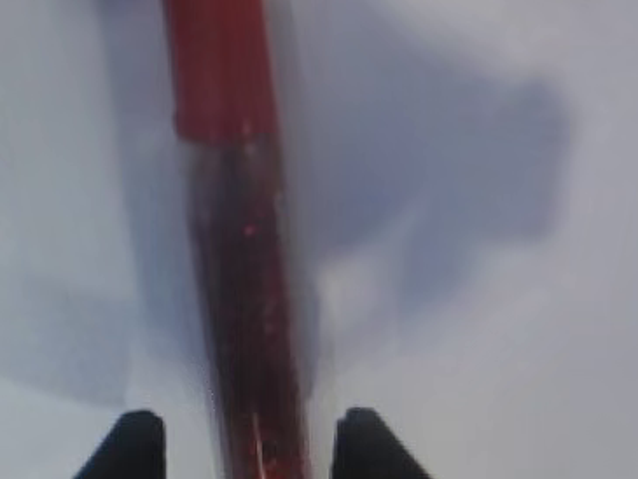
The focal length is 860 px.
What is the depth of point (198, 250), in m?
0.128
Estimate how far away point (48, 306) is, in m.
0.134
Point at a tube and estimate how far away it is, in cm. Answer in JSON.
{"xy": [229, 254], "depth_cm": 12.4}
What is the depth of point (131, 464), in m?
0.100
